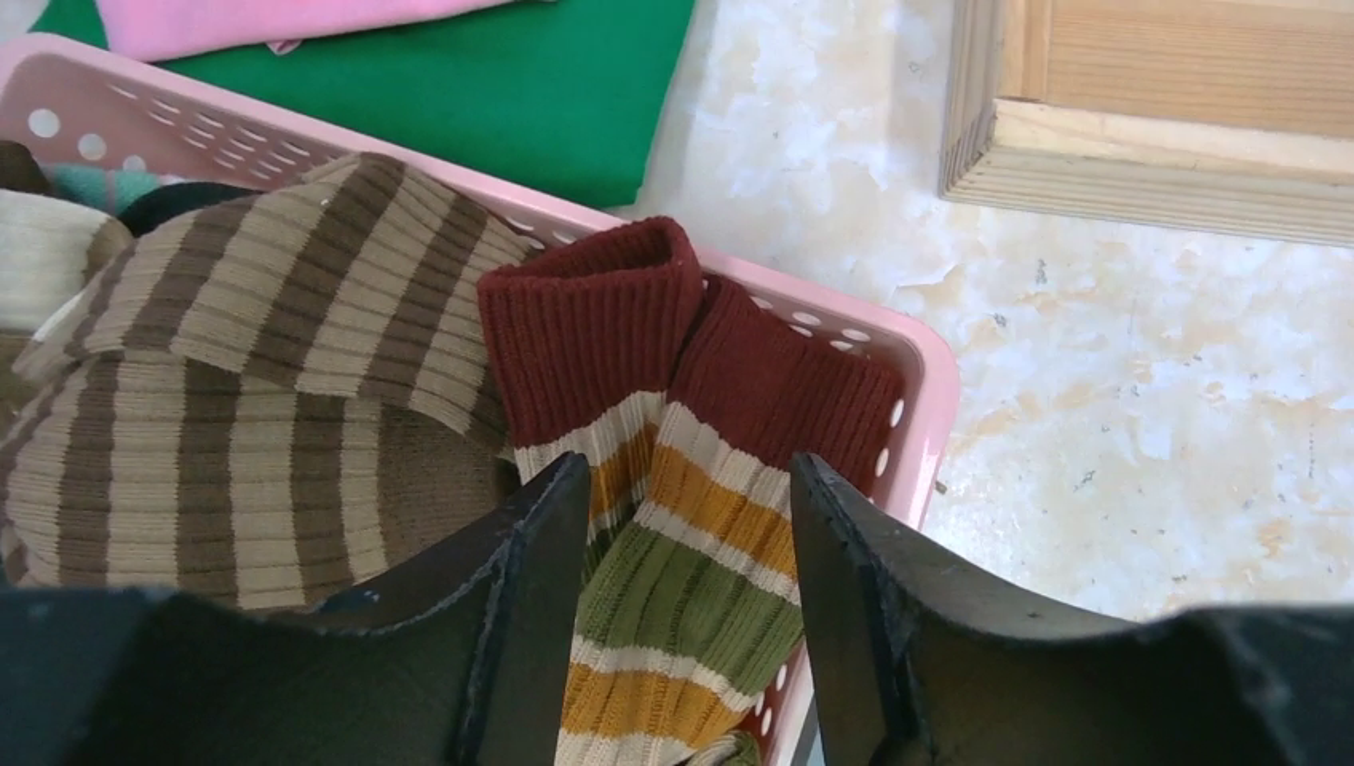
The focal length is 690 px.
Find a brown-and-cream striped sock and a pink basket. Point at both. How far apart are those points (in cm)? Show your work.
Brown-and-cream striped sock: pixel (288, 321), depth: about 15.0 cm
Pink basket: pixel (918, 343), depth: about 18.4 cm
Offset in the image plane: about 14.9 cm
Depth offset = 18.4 - 15.0 = 3.4 cm
Distance = sqrt(offset in the image plane^2 + depth offset^2) = sqrt(14.9^2 + 3.4^2) = 15.3 cm
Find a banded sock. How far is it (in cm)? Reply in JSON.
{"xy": [688, 591], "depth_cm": 18.6}
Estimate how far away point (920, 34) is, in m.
0.283
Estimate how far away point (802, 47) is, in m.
0.283
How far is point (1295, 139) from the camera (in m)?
0.221
